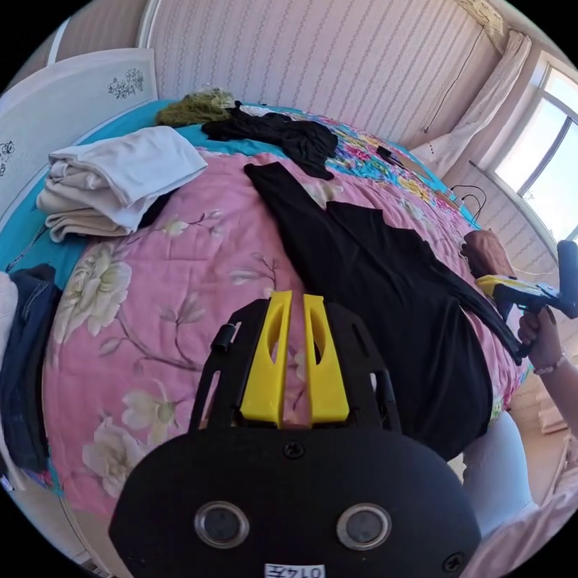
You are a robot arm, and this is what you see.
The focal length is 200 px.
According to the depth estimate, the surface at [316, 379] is 7 centimetres from the camera.
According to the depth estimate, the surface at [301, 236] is 35 centimetres from the camera.
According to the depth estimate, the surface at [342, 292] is 33 centimetres from the camera.
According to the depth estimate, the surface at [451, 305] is 38 centimetres from the camera.
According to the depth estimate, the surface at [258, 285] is 30 centimetres from the camera.
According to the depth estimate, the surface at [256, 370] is 7 centimetres from the camera.
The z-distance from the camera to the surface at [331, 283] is 33 centimetres.
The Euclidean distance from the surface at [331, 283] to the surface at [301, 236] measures 10 centimetres.
